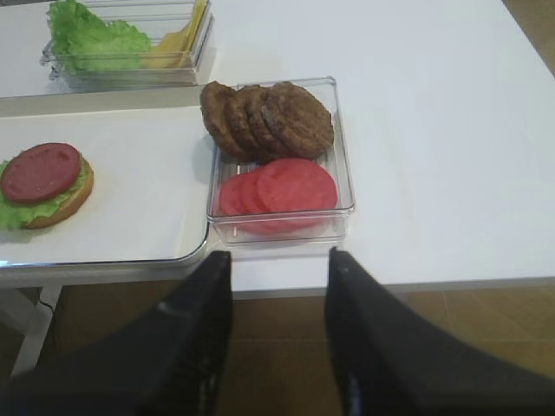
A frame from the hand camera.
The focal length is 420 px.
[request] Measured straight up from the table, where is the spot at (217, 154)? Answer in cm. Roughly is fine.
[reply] 4
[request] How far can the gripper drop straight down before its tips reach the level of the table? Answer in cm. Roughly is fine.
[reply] 24
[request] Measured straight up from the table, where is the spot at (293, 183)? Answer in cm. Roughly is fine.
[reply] 3
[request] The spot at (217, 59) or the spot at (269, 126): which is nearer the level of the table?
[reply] spot at (217, 59)
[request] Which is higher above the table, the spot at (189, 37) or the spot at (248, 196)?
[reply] spot at (189, 37)
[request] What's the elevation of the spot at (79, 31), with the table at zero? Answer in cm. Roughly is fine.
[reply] 7
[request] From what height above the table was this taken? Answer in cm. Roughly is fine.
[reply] 35
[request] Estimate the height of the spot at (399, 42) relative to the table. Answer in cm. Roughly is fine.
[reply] 0
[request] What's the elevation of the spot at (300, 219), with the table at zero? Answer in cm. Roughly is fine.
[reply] 3
